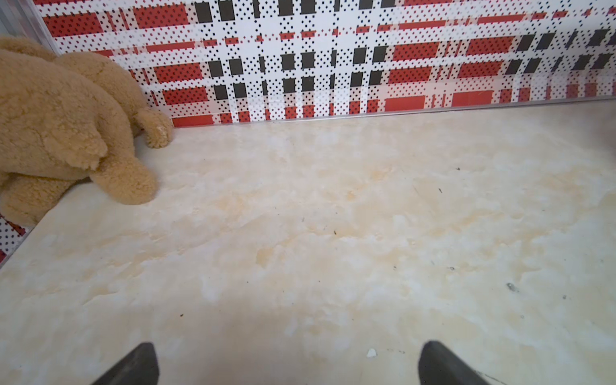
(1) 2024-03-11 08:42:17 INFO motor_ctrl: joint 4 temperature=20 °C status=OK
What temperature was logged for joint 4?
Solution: 20 °C
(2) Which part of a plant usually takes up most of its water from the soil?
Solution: The roots
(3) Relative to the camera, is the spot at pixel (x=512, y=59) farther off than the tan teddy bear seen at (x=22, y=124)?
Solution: yes
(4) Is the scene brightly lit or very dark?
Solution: Fairly brightly lit
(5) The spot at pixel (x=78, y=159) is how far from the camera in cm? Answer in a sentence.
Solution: I'd estimate 23 cm.
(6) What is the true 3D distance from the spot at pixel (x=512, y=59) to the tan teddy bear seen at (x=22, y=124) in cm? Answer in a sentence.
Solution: The distance is about 63 cm.
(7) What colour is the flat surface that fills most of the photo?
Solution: It is a pale cream or beige with a faint marbled look.
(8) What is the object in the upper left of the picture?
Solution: It looks like a plush stuffed animal with fuzzy fur.
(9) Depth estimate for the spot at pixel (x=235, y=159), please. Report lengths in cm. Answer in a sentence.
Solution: It's 36 cm away.
